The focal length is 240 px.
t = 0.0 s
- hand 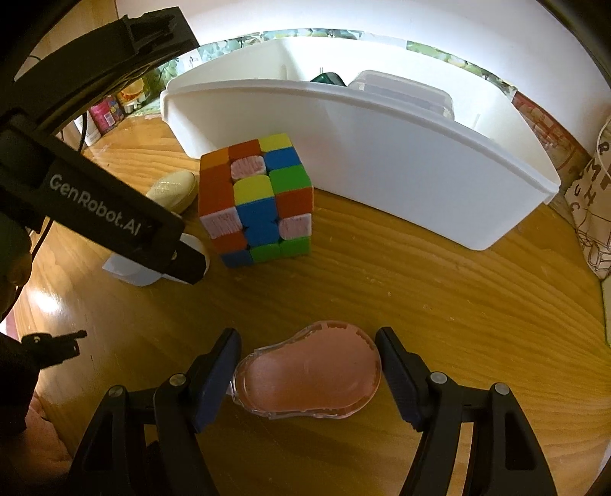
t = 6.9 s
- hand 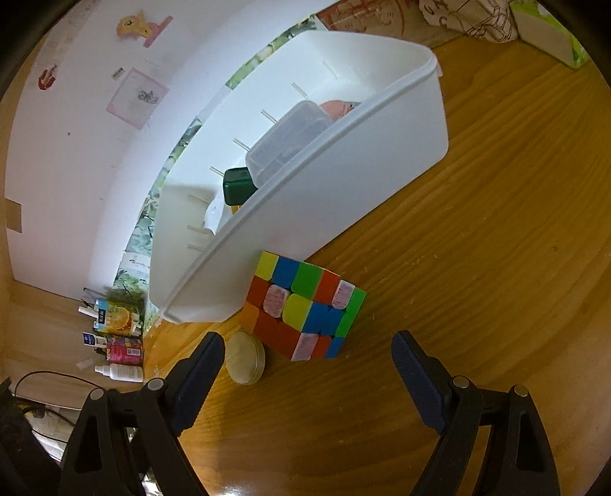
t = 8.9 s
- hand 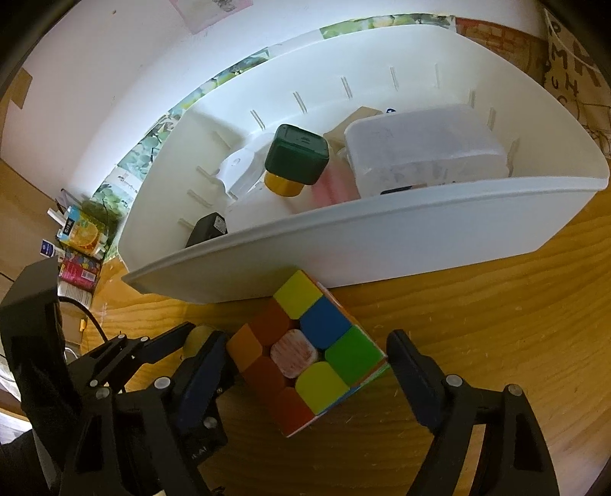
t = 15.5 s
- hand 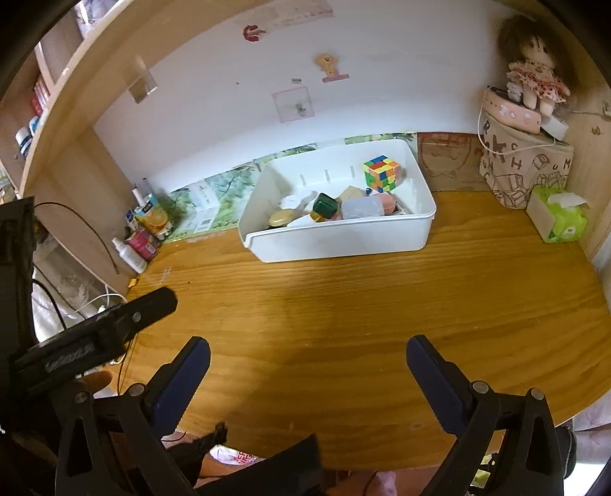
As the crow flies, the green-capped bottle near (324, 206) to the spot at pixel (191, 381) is 34.6 centimetres.
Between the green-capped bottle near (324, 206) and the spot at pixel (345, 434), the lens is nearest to the spot at pixel (345, 434).
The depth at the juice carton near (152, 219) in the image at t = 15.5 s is 54.7 centimetres.
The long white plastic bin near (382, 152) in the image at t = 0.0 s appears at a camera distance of 11.3 centimetres.
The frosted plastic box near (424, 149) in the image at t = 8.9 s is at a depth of 6.6 centimetres.
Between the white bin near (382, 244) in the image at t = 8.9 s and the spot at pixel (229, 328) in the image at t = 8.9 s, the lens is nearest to the white bin near (382, 244) in the image at t = 8.9 s.
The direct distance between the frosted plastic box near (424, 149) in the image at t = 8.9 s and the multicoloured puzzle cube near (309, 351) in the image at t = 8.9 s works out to 8.8 centimetres.
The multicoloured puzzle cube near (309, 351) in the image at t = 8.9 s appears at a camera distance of 9.2 centimetres.
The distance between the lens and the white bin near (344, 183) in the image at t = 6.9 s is 13.4 centimetres.
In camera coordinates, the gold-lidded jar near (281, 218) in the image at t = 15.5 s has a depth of 42.9 centimetres.
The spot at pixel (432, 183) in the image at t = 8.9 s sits 6.5 centimetres from the camera.
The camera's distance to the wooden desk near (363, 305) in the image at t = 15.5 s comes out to 32.5 centimetres.
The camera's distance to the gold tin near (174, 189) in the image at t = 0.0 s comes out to 15.9 centimetres.
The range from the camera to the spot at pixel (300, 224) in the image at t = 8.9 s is 7.5 centimetres.
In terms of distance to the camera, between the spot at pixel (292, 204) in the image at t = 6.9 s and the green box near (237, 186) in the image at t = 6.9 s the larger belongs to the green box near (237, 186) in the image at t = 6.9 s.
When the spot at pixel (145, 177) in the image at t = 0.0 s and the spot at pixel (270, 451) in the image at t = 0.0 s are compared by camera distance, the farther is the spot at pixel (145, 177) in the image at t = 0.0 s.
